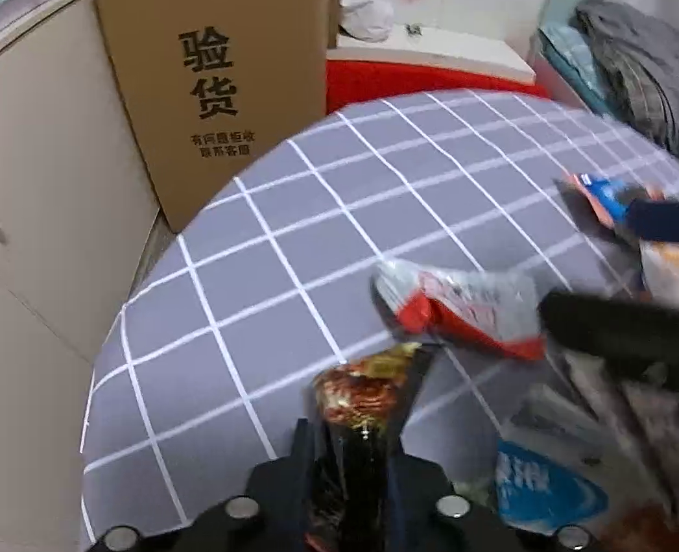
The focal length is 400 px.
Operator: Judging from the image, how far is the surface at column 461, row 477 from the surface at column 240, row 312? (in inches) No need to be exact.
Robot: approx. 4 in
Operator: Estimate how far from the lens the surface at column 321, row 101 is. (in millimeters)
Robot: approx. 814 mm
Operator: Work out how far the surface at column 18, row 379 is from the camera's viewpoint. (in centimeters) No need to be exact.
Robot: approx. 48 cm
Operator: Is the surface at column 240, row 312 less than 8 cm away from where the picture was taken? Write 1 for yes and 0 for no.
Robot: 0
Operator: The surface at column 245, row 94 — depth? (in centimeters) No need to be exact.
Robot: approx. 78 cm
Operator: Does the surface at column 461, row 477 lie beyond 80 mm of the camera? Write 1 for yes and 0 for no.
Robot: 1
